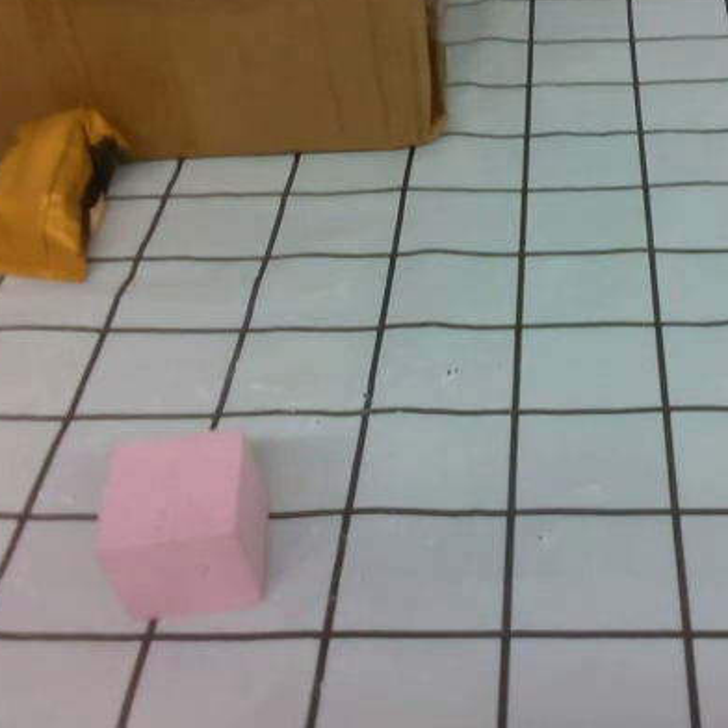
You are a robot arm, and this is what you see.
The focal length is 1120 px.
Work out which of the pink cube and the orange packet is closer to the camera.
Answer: the pink cube
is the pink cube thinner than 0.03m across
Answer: nope
